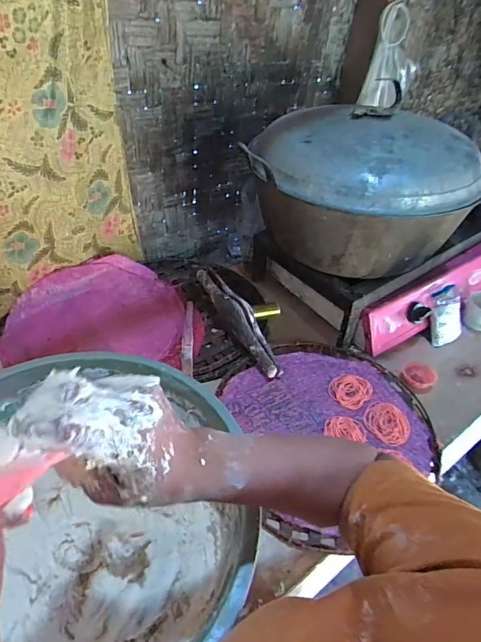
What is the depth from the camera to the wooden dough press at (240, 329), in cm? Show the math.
Edges: (202, 268), (281, 372)
Actual size parallel to the image plane: about 27.2 cm
Size in pixels = sqrt((281 - 202)^2 + (372 - 268)^2) = 131 px
Focal length: about 410 px
Depth = focal length * actual size / size in pixels = 410 * 27.2 / 131 = 85.1 cm
